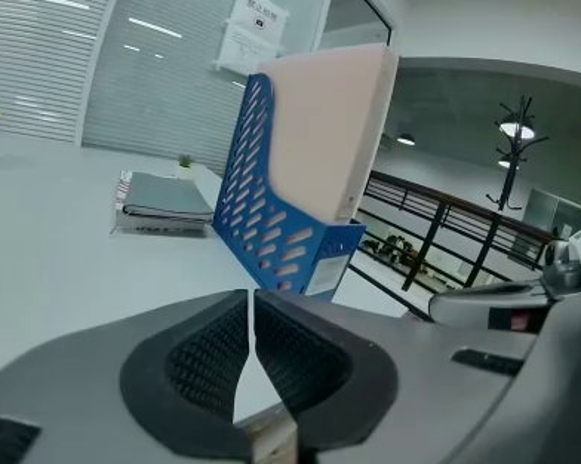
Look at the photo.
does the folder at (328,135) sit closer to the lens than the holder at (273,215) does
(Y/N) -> Y.
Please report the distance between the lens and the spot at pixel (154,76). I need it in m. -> It's roughly 0.668 m from the lens.
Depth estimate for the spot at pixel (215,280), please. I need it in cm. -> I'd say 29.1 cm.
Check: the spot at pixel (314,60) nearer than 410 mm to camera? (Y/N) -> Y.
